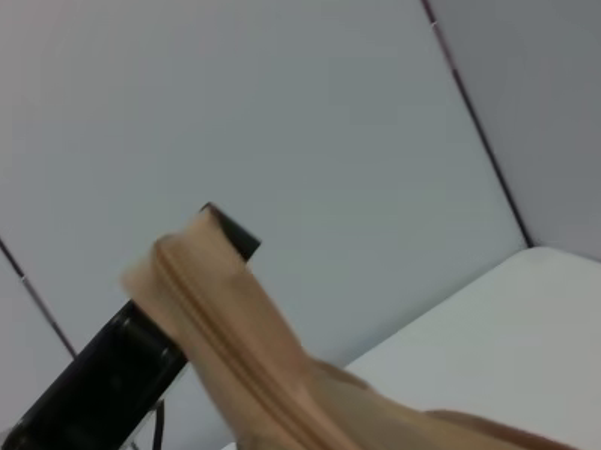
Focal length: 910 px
nearer the camera, the surface at (146,300) or the surface at (314,116): the surface at (146,300)
the surface at (338,211) depth estimate: 0.796 m
depth of the surface at (71,164): 0.726 m
viewer distance to the surface at (405,370): 0.754 m
measured depth of the surface at (496,119): 0.781 m
measured depth of the surface at (354,212): 0.800 m
